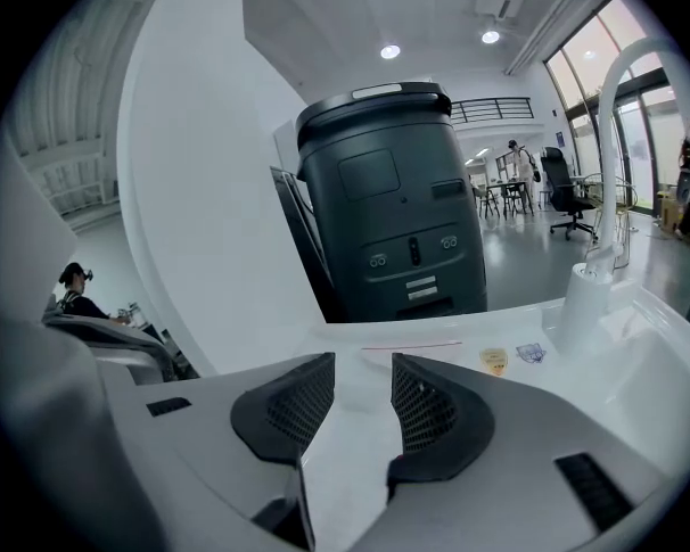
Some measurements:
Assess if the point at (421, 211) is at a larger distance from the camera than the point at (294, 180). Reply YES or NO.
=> NO
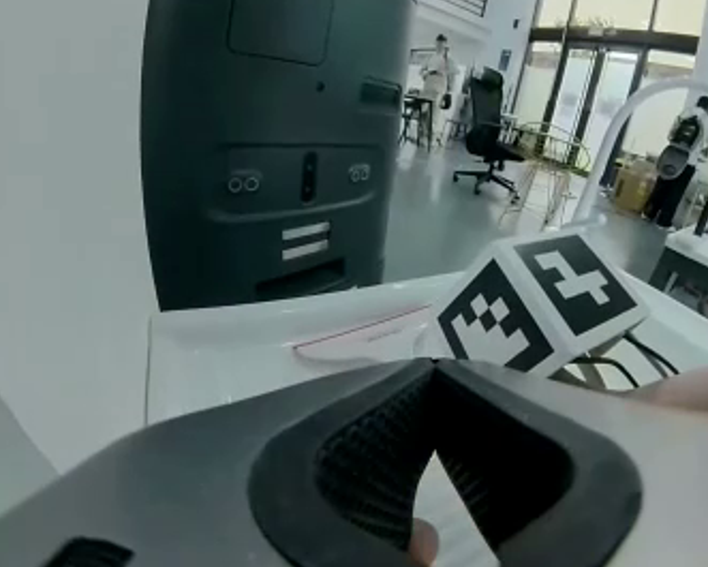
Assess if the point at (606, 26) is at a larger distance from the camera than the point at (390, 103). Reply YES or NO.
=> YES
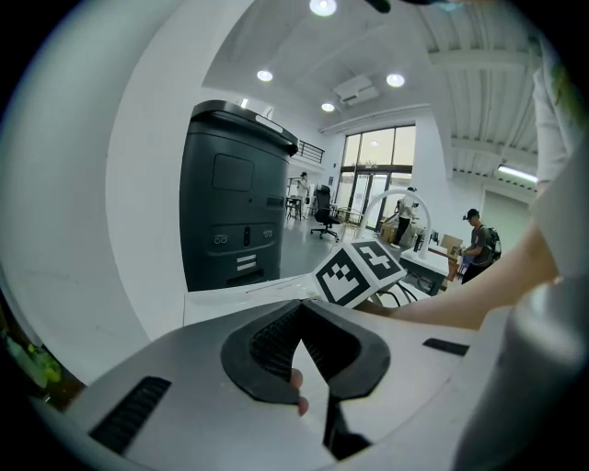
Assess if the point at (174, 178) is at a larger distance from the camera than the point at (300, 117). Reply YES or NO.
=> NO
